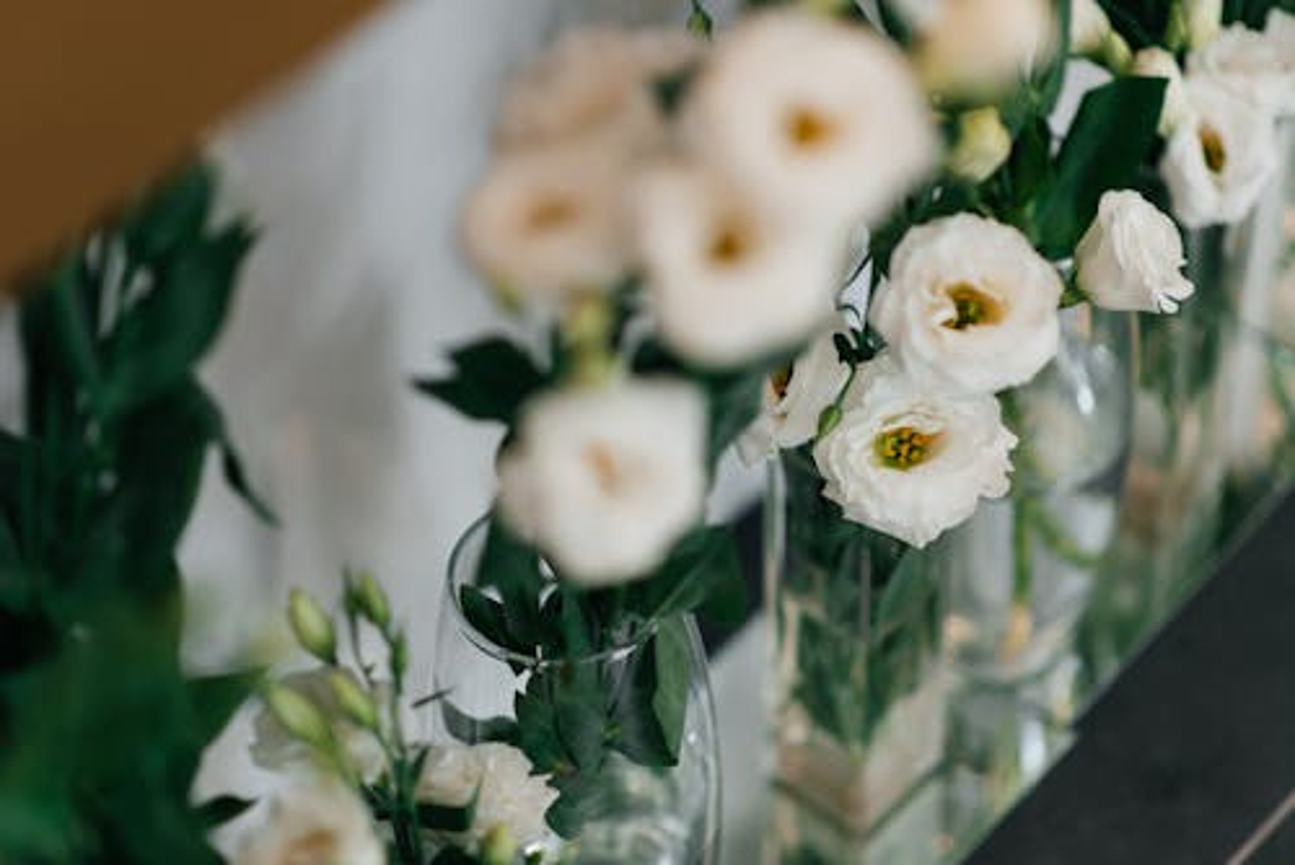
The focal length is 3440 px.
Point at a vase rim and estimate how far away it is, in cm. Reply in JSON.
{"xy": [503, 651], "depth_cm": 114.5}
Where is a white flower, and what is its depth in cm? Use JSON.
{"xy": [811, 117], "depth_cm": 87.9}
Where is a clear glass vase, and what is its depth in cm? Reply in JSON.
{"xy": [850, 653], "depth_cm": 133.5}
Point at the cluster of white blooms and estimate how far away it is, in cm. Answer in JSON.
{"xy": [690, 234], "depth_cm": 87.6}
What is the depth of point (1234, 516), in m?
1.57
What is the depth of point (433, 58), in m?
1.26
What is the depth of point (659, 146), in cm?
89.8
